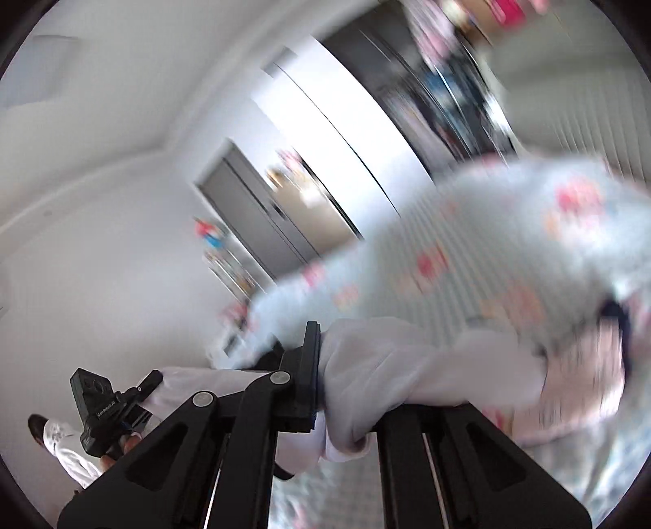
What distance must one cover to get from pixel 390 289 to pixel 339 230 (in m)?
2.021

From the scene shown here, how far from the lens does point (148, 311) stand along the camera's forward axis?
1.959 metres

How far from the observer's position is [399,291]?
52.3 centimetres

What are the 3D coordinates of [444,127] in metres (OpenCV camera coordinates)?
(0.945, -1.090, 1.609)

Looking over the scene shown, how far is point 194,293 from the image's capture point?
242.9 centimetres

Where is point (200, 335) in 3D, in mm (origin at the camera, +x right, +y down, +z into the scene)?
(-1283, 721, 2293)

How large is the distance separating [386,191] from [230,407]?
2.159 meters

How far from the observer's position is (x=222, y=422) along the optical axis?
0.067 meters

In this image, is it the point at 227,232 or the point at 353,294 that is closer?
the point at 353,294

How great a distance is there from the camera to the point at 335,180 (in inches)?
81.87

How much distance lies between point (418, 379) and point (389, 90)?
2049 millimetres

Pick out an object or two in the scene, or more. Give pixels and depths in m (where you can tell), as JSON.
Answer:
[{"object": "white sleeve", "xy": [69, 452]}, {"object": "white garment", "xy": [387, 366], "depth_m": 0.079}, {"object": "striped bedspread", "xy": [448, 244], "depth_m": 0.500}]

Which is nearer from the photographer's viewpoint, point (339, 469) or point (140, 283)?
point (339, 469)

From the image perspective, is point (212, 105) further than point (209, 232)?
No

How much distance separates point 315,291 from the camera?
800 mm

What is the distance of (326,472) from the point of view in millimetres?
305

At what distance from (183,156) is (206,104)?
29.92 inches

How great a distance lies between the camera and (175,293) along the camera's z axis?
7.417ft
